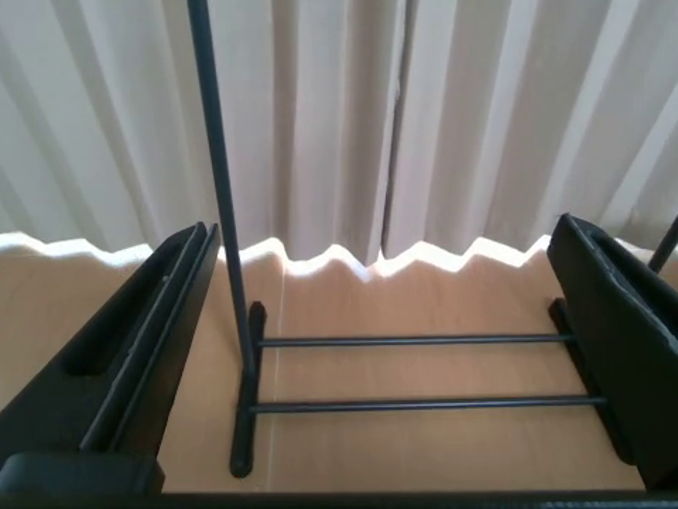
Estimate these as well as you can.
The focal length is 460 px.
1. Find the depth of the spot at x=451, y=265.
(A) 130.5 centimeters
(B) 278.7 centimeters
A
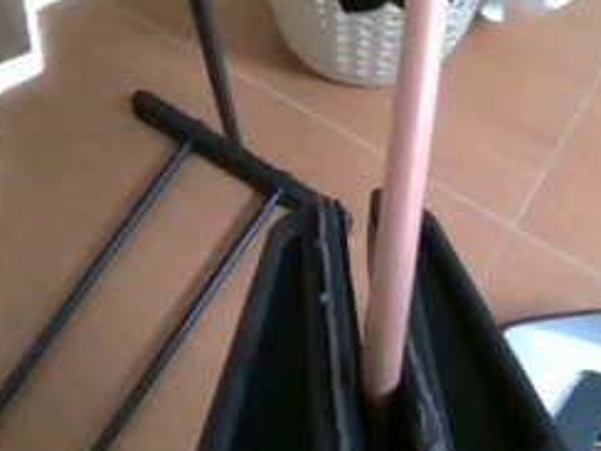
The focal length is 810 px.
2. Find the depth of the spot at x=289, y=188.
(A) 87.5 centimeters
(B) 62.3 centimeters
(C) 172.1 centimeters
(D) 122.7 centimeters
D
